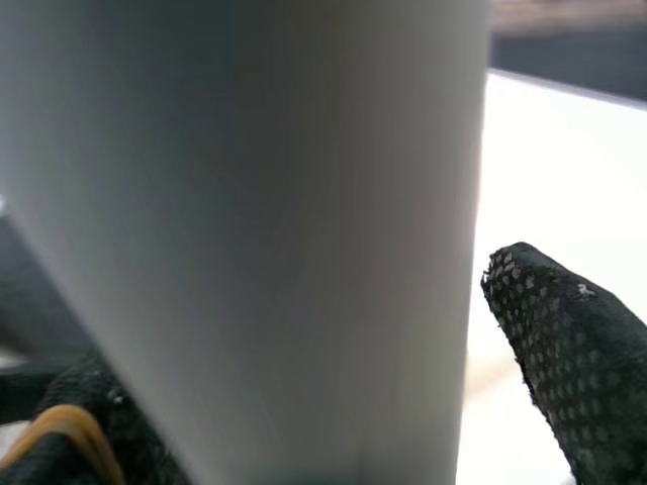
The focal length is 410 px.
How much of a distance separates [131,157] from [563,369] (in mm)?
73

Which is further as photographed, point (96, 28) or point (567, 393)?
point (567, 393)

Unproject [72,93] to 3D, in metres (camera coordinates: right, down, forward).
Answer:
(-0.029, -0.017, 0.047)

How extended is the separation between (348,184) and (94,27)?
33mm

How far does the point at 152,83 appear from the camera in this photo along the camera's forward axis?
1.75 inches

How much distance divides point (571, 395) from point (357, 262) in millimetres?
42

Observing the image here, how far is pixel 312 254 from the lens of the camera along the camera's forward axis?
0.055m

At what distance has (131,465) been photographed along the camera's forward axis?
0.061m

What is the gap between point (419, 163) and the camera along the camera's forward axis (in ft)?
0.186

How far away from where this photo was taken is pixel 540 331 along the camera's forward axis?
0.073 meters

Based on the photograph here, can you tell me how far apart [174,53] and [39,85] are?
0.016 m

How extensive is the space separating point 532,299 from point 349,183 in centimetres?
4.8

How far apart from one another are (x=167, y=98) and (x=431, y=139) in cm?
3.5

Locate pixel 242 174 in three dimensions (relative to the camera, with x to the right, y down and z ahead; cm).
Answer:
(-1.0, -0.8, 5.0)

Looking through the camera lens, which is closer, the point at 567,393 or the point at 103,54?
the point at 103,54

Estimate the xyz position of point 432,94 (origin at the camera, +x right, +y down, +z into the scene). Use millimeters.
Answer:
(15, -20, 55)

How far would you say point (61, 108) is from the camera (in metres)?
0.048

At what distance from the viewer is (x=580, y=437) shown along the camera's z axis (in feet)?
0.208

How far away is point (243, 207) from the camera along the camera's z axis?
5.1cm

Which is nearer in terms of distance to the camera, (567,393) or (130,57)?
(130,57)

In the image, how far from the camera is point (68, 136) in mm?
52
